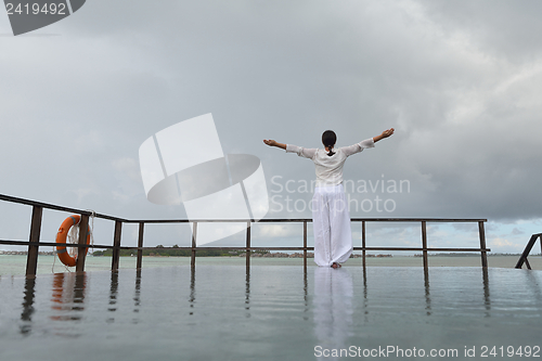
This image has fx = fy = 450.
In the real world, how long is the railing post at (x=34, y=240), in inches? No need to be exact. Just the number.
29
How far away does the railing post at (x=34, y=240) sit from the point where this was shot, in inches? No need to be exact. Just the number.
193
